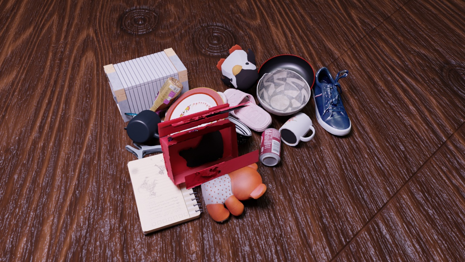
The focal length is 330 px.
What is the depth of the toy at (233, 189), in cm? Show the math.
Edge pixels: (207, 210), (266, 186)
Actual size ≈ 17.9 cm
Apparent size = sqrt((266 - 207)^2 + (210 - 186)^2) = 64 px
Depth = focal length * actual size / apparent size = 330 * 17.9 / 64 = 92.3 cm
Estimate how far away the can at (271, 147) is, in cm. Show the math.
Edge pixels: (271, 128), (270, 166)
Actual size ≈ 12.1 cm
Apparent size = sqrt((271 - 270)^2 + (166 - 128)^2) = 38 px
Depth = focal length * actual size / apparent size = 330 * 12.1 / 38 = 105.1 cm
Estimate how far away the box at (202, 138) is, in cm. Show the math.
Edge pixels: (193, 88), (216, 177)
Actual size ≈ 24.1 cm
Apparent size = sqrt((216 - 193)^2 + (177 - 88)^2) = 92 px
Depth = focal length * actual size / apparent size = 330 * 24.1 / 92 = 86.4 cm
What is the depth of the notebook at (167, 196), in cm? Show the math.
Edge pixels: (154, 155), (173, 225)
Actual size ≈ 20.7 cm
Apparent size = sqrt((173 - 154)^2 + (225 - 155)^2) = 73 px
Depth = focal length * actual size / apparent size = 330 * 20.7 / 73 = 93.6 cm
